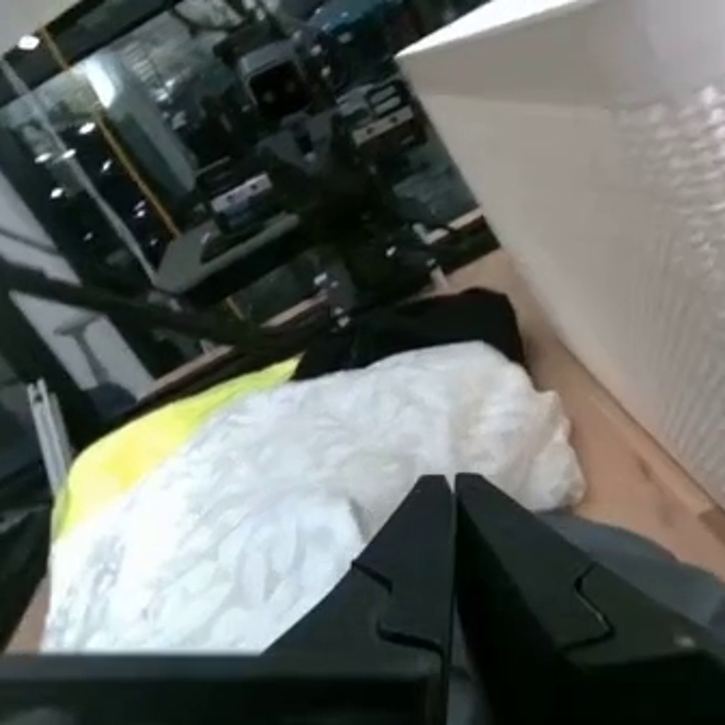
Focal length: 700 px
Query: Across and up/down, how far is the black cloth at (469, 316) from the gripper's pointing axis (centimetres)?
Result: The sideways and vertical offset from the gripper's axis to the black cloth at (469, 316) is 4.2 centimetres right and 7.7 centimetres down.
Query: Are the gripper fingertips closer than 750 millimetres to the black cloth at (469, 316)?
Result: Yes.
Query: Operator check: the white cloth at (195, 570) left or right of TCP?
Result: Compared with the jaws, the white cloth at (195, 570) is off to the left.
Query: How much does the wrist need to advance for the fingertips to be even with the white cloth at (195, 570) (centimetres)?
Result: The approach depth from the fingertips to the white cloth at (195, 570) is about 12.9 centimetres.
